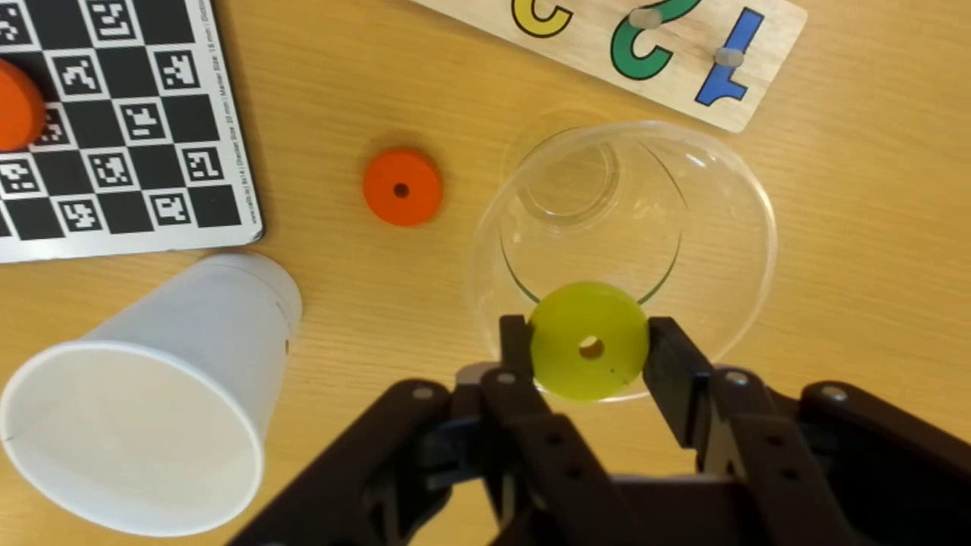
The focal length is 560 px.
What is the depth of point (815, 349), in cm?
31.7
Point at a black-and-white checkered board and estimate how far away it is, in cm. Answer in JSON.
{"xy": [130, 183], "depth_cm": 25.0}
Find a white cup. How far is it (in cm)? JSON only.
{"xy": [186, 342], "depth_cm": 19.6}
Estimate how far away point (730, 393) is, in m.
0.120
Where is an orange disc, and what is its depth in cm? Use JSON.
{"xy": [403, 179], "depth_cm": 25.4}
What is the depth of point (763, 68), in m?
0.239
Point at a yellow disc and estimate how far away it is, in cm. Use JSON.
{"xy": [588, 321], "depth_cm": 15.8}
